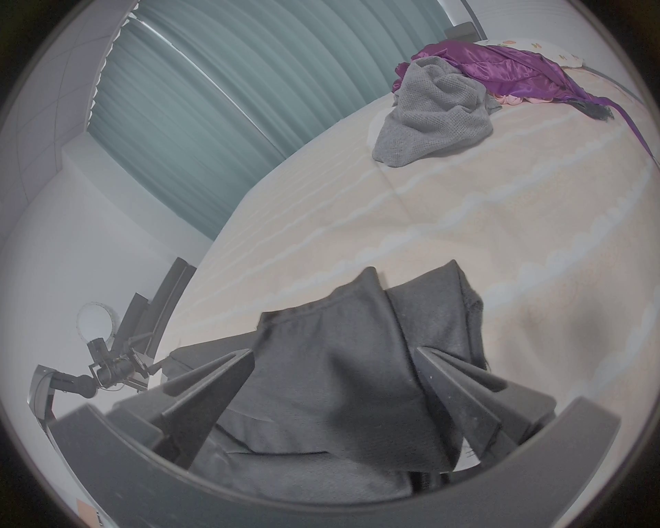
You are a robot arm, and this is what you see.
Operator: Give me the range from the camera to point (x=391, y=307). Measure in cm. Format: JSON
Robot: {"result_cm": 11.3}
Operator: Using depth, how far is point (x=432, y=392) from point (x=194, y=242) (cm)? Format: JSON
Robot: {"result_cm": 282.2}
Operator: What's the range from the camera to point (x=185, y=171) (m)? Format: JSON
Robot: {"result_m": 1.464}
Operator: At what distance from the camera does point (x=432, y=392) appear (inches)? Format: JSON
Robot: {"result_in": 2.8}
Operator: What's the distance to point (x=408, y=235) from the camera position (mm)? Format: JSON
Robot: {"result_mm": 148}
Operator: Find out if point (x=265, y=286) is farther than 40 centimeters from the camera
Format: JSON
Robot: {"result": false}
